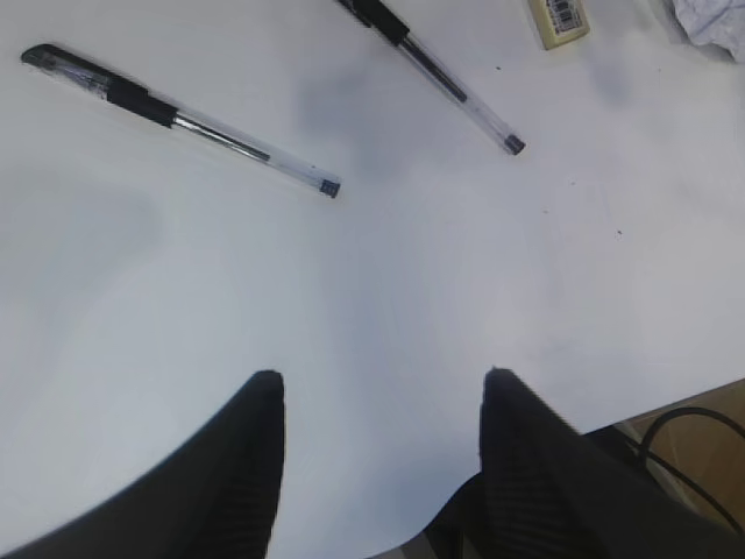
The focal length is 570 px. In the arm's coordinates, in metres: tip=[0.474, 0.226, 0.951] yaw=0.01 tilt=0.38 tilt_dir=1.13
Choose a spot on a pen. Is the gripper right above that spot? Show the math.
Pen: pixel (50, 58)
Spot straight below the gripper: (320, 313)
Gap right in the image ≈ -0.121 m
Gap up in the image ≈ 0.115 m
Image right, in the arm's axes = (cos(yaw), sin(yaw)) = (cos(0.01), sin(0.01)) = (1.000, 0.010)
Image up, in the arm's axes = (-sin(yaw), cos(yaw)) = (-0.010, 1.000)
Move = gap right × image right + gap up × image up = -0.121 × (1.000, 0.010) + 0.115 × (-0.010, 1.000) = (-0.122, 0.114) m
Goal = tip + move = (0.474, 0.226) + (-0.122, 0.114) = (0.352, 0.340) m
Length of the move = √((-0.122)² + 0.114²) = 0.167 m
Lined up (within 0.02 m)? 0.167 ≥ 0.02, so no
